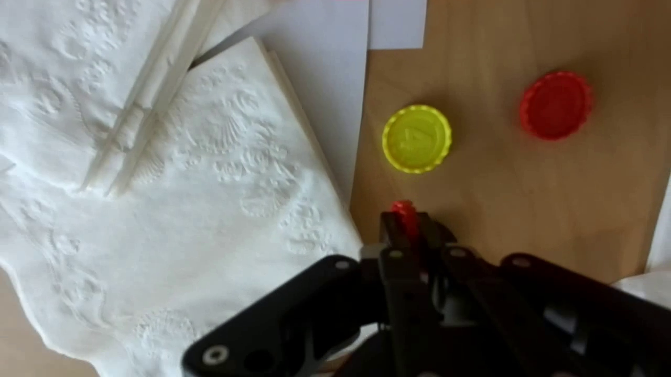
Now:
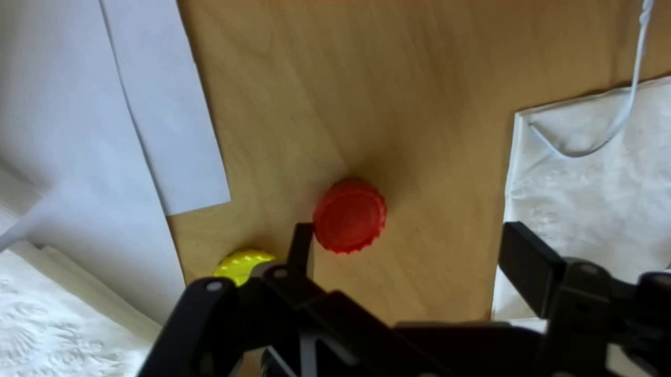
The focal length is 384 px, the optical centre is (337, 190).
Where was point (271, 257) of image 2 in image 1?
[444, 118]
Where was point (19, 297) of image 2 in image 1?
[244, 84]
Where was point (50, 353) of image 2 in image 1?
[246, 148]
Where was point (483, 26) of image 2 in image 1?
out of view
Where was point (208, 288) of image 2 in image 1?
on the gripper
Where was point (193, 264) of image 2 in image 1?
[373, 108]
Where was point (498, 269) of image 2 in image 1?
[663, 207]
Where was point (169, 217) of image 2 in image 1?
[369, 50]
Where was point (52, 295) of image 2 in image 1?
[268, 89]
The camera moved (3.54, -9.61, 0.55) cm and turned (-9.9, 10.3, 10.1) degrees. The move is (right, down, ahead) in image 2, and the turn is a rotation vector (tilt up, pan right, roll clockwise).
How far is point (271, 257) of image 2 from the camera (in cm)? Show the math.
Match in image 1: (444, 118)
Lens distortion: small
With the camera's turn undone = (444, 118) rotated by (9.9, -10.3, -10.1) degrees = (356, 38)
Parallax in y = 38 - 257 = -219 px
Pixels from centre = 38 - 190 = -152 px
Depth = (focal length * move down - pixels from centre * move ahead) / parallax = (384 * (-9.61) - (-152) * 0.55) / (-219) = (-3690.24 - (-83.6)) / (-219) = -3606.64 / (-219) = 16.5 cm
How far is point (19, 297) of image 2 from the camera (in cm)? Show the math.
Match in image 1: (244, 84)
Lens distortion: small
With the camera's turn undone = (244, 84) rotated by (9.9, -10.3, -10.1) degrees = (131, 26)
Parallax in y = 26 - 297 = -271 px
Pixels from centre = 26 - 190 = -164 px
Depth = (focal length * move down - pixels from centre * move ahead) / parallax = (384 * (-9.61) - (-164) * 0.55) / (-271) = (-3690.24 - (-90.2)) / (-271) = -3600.04 / (-271) = 13.3 cm
